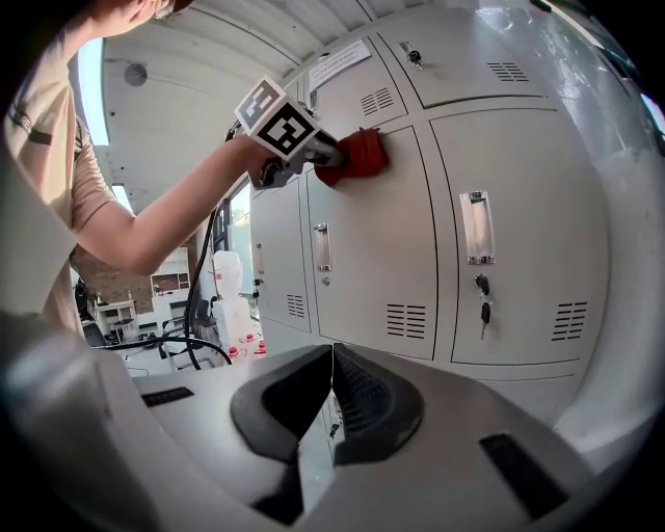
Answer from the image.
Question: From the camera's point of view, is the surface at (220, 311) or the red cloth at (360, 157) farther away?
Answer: surface at (220, 311)

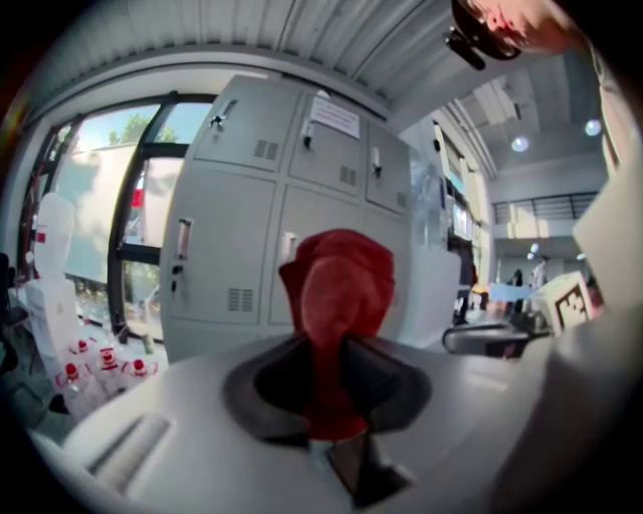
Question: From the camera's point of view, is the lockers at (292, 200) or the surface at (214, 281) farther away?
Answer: lockers at (292, 200)

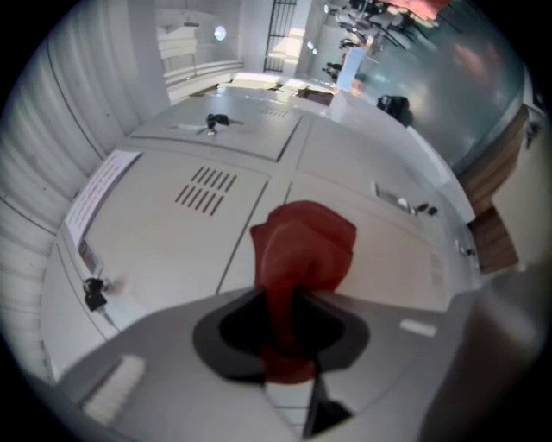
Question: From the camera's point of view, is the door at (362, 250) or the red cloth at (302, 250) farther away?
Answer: door

